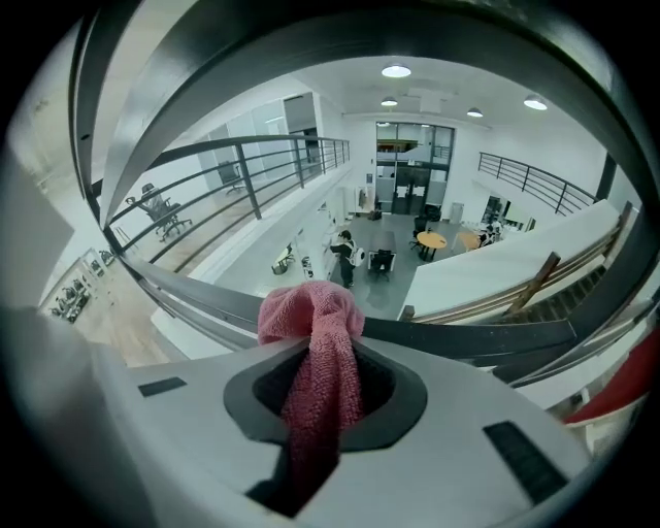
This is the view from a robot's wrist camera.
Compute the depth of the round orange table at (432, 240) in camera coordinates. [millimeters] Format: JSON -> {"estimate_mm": 4544}
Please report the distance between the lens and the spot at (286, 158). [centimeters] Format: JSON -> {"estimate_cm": 421.2}
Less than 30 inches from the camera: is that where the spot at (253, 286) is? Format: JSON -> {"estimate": false}
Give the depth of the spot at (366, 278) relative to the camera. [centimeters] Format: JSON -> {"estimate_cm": 466.6}
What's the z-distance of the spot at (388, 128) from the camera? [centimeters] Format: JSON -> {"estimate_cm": 534.8}
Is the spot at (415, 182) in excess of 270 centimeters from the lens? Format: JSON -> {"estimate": true}
